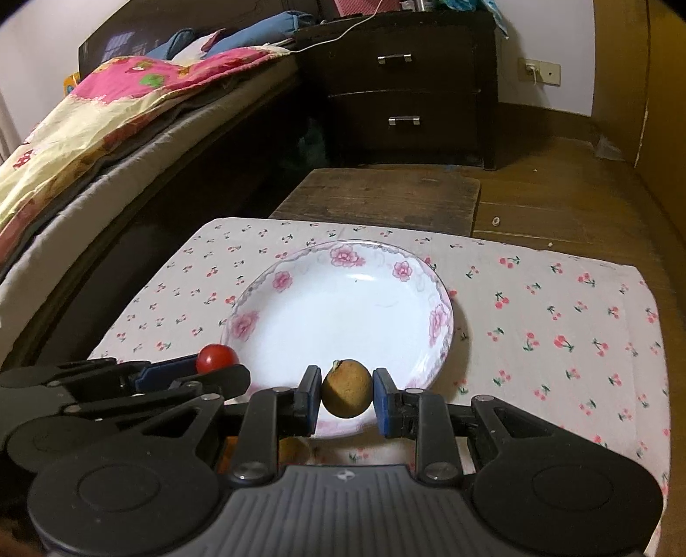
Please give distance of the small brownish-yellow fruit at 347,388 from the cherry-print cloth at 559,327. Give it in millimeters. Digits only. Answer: 209
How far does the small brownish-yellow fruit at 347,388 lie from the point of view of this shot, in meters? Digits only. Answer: 0.125
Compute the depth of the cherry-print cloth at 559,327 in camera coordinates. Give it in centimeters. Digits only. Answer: 22.8
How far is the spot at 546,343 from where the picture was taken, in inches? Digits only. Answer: 8.8
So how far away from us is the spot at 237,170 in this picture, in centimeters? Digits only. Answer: 66.0
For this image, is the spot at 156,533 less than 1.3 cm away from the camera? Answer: no
